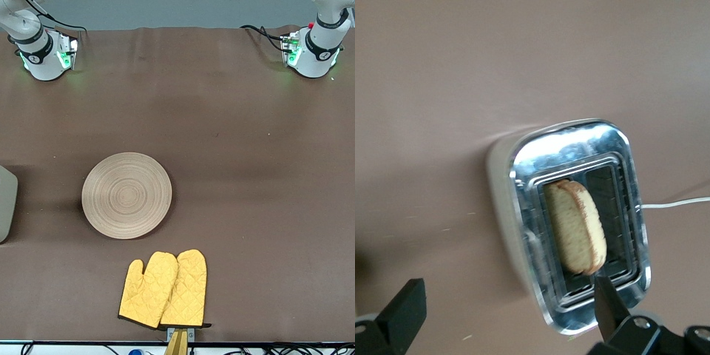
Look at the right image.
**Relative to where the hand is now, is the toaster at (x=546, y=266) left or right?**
Right.

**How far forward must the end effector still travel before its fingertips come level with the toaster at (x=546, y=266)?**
~5.8 in.

